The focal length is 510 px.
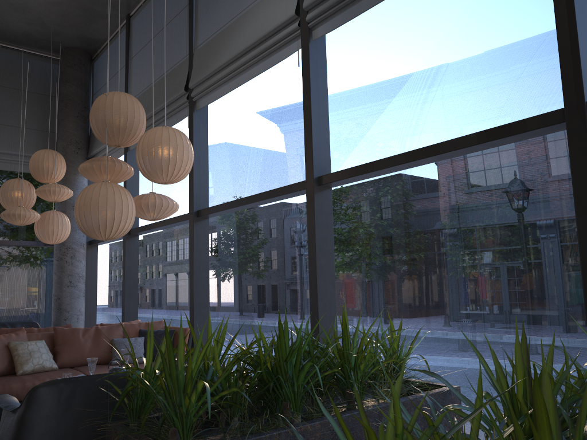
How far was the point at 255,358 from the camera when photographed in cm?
244

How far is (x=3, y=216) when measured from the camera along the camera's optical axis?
653 cm

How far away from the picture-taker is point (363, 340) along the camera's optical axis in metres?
2.63

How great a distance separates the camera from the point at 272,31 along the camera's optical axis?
463cm

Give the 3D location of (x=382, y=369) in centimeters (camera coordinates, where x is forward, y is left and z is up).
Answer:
(294, -51, -87)

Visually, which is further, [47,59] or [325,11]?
[47,59]

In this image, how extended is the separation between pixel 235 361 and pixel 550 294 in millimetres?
1752

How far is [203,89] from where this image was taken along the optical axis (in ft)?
18.6

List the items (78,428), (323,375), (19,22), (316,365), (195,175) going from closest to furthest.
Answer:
(78,428), (323,375), (316,365), (195,175), (19,22)

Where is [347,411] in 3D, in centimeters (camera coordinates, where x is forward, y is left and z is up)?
(246, -26, -93)

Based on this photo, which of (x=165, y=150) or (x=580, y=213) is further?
(x=165, y=150)

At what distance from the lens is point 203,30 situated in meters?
5.83

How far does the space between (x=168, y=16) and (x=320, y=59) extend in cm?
323

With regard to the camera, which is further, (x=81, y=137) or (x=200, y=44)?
(x=81, y=137)

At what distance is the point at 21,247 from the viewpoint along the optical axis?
9.59m

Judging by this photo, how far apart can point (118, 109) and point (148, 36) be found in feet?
11.2

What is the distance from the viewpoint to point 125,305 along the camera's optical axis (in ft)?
23.6

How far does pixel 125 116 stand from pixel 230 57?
1450mm

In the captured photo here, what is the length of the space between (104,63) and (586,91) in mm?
7922

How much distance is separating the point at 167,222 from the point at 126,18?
3.56m

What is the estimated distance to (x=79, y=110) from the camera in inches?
341

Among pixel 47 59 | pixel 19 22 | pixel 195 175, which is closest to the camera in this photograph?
pixel 195 175

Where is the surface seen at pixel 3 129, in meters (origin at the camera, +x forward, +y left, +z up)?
(8.39, 4.78, 1.50)
